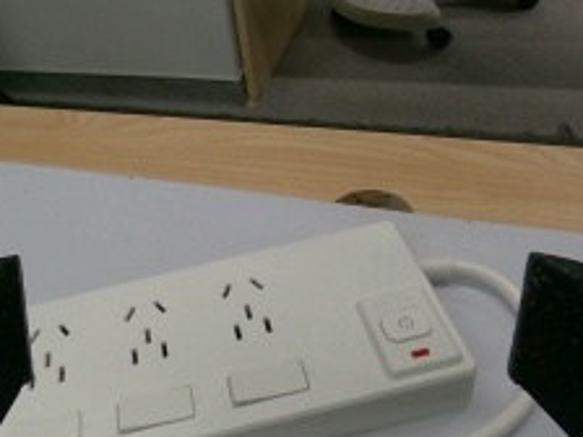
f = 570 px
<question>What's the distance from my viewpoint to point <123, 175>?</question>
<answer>The camera is separated from point <123, 175> by 0.396 m.</answer>
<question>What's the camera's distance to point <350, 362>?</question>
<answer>The photo places point <350, 362> at a depth of 0.219 m.</answer>
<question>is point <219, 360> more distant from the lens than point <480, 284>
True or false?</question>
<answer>False</answer>
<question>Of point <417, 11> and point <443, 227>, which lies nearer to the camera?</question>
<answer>In the comparison between point <417, 11> and point <443, 227>, the closer to the camera is point <443, 227>.</answer>
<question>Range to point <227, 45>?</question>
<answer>Point <227, 45> lies at roughly 1.469 m from the camera.</answer>
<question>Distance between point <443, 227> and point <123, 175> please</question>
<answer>Point <443, 227> and point <123, 175> are 0.222 m apart.</answer>
